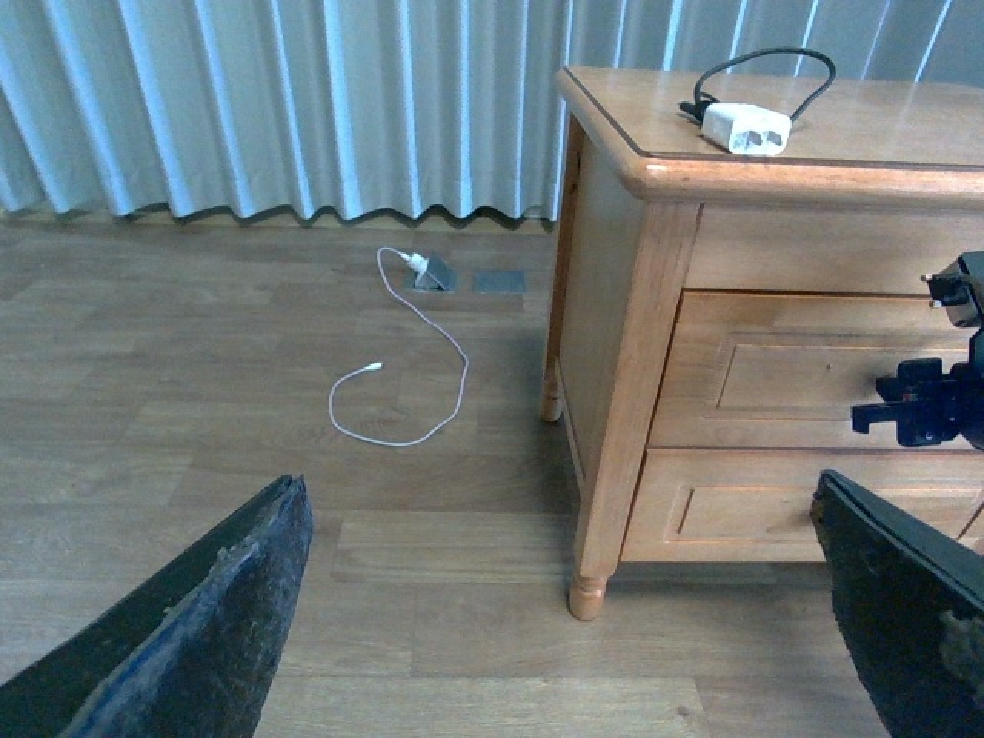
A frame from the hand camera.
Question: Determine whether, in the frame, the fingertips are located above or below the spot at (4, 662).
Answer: Above

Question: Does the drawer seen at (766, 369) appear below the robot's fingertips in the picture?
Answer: Nope

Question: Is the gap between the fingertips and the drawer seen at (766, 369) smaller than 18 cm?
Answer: Nope

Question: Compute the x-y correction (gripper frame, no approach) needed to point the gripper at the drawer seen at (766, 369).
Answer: 20.8 cm right, 16.5 cm down

